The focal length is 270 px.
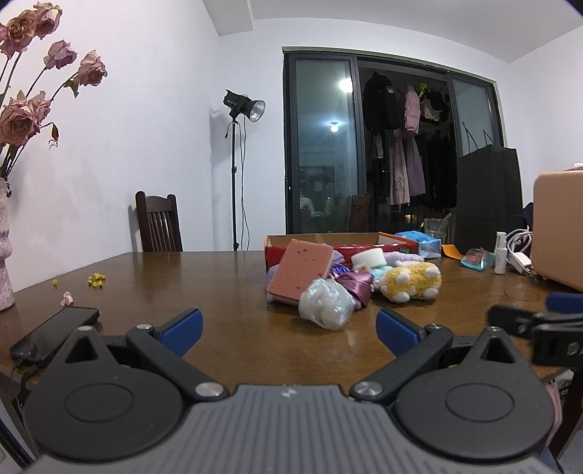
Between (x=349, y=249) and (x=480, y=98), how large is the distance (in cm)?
286.1

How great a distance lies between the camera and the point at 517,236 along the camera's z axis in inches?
20.41

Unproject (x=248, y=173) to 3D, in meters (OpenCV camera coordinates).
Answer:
(-0.329, -0.551, 2.059)

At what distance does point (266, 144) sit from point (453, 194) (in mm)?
2607

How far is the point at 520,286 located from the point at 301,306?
1.437ft

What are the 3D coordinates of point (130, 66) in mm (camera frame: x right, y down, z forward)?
(-641, -713, 778)

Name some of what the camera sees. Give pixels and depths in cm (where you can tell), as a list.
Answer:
- pink sponge (301, 272): 38.7 cm
- dark wooden chair (159, 228): 111.8 cm
- studio light (244, 108): 176.6 cm
- wooden table (219, 292): 46.4 cm
- black phone (55, 337)
- white iridescent mesh pouf (326, 305)

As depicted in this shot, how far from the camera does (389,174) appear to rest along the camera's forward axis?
330.7 cm

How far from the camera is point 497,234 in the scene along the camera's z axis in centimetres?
49.3

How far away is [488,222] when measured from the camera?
0.60 metres

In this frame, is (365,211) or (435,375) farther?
(365,211)

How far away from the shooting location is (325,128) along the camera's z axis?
7.082ft

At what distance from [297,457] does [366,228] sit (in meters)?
1.84

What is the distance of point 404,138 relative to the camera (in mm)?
3057

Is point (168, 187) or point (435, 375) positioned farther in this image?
point (168, 187)

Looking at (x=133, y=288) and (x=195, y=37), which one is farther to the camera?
(x=195, y=37)

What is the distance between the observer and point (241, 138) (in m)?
2.00

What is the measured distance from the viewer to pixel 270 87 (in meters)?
1.99
